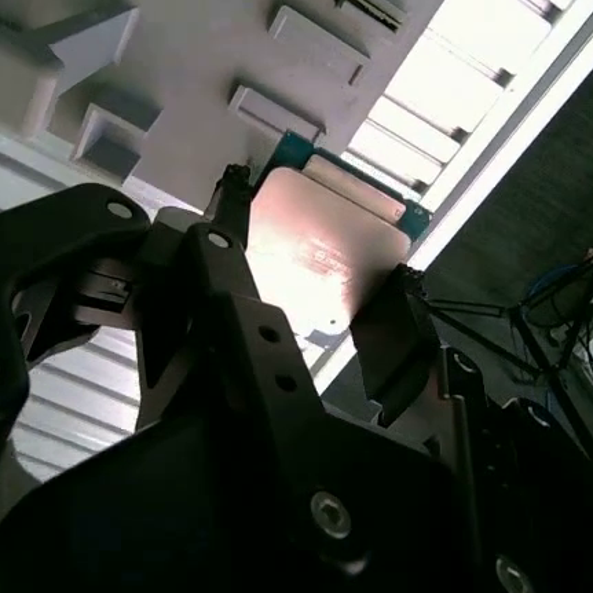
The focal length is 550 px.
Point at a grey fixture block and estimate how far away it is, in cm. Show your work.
Position in the image: (325, 51)
Endpoints: (274, 18), (359, 72)
Span in the image = sqrt((359 - 274)**2 + (72 - 18)**2) = 101 px
Physical span ~ 5.4 cm
Distance from the camera = focal length * physical span / span in the image = 550 * 5.4 / 101 = 29.4 cm
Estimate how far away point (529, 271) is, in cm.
136.7
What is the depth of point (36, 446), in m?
0.50
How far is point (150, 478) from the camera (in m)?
0.07
